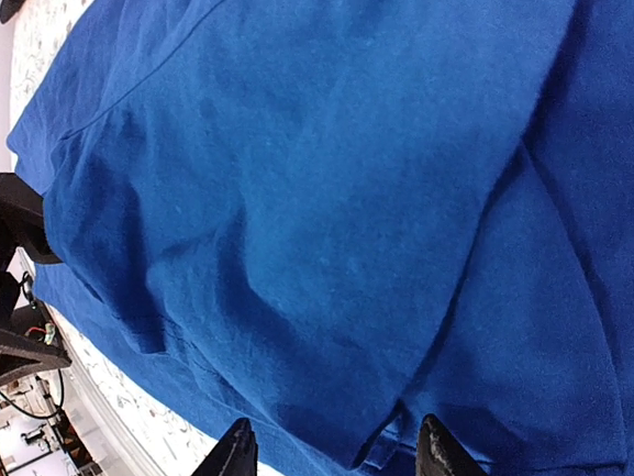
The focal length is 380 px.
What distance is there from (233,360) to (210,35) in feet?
0.33

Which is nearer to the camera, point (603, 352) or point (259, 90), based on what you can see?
point (603, 352)

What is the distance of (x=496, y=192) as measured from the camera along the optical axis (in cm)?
7.4

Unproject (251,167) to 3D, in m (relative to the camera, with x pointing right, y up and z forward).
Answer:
(-0.021, 0.022, 0.114)

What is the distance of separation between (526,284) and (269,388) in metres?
0.07

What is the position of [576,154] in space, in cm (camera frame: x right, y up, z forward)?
(5.3, 1.8, 6.3)

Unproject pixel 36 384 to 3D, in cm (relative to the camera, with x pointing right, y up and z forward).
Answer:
(-109.5, -56.0, 110.1)

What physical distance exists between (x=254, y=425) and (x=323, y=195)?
104 millimetres

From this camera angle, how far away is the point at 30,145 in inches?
13.19

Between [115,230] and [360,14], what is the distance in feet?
0.41

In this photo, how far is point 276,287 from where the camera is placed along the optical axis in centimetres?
10.8

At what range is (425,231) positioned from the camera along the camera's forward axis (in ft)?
0.26

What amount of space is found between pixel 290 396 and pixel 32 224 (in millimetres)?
188

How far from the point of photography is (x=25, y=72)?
352mm

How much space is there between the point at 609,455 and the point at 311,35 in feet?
0.41

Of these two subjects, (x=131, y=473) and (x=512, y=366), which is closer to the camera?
(x=512, y=366)

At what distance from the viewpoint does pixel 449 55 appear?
0.214 ft

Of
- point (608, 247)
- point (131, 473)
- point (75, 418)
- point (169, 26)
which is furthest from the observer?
point (75, 418)

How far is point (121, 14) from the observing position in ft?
0.52

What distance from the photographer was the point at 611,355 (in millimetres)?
61

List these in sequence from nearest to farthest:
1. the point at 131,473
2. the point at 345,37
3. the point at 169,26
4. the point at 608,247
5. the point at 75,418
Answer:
the point at 608,247 < the point at 345,37 < the point at 169,26 < the point at 131,473 < the point at 75,418

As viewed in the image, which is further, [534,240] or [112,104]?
[112,104]

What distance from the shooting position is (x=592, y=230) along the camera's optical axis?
6.3 cm
